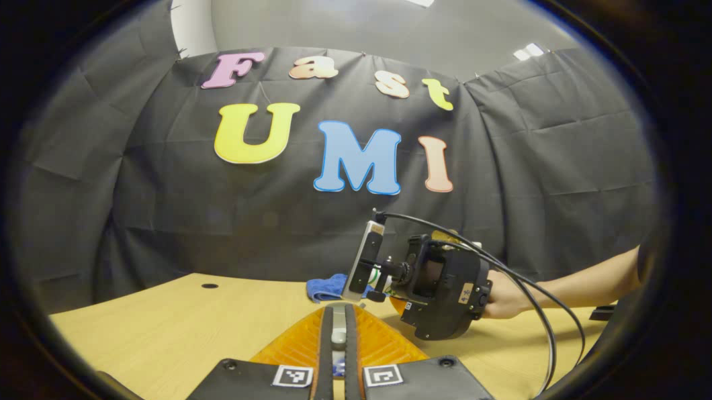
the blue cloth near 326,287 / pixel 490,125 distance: 48.7 in
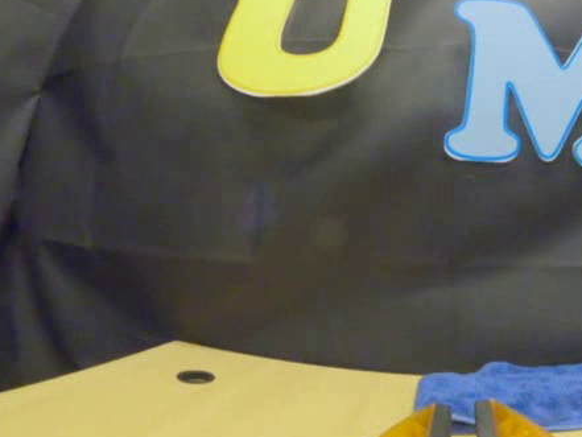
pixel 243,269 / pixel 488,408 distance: 24.6 in
